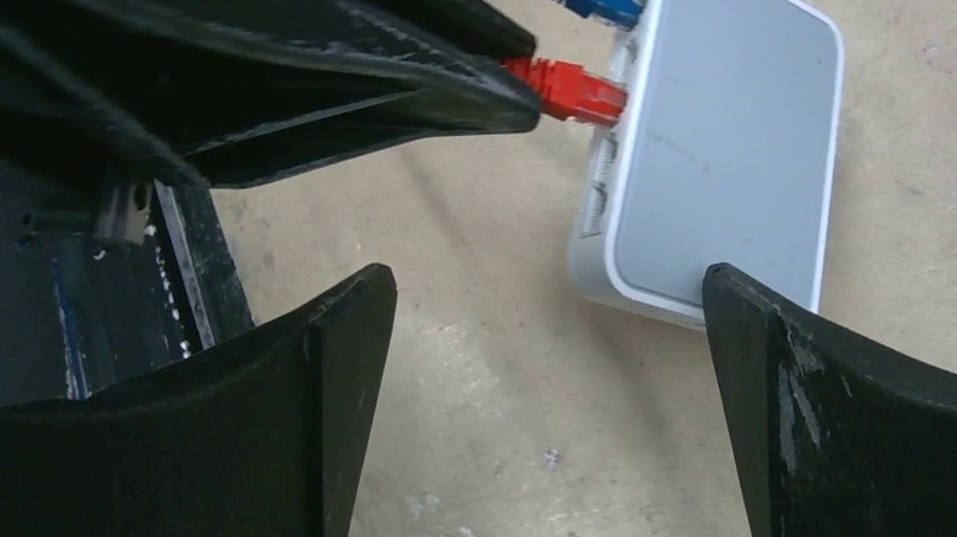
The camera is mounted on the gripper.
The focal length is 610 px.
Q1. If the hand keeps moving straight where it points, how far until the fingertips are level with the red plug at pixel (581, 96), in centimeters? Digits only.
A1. 4.4

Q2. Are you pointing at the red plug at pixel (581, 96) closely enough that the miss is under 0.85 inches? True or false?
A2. false

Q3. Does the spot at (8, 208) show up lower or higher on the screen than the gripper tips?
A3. higher

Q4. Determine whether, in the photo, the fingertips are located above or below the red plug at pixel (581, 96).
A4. below

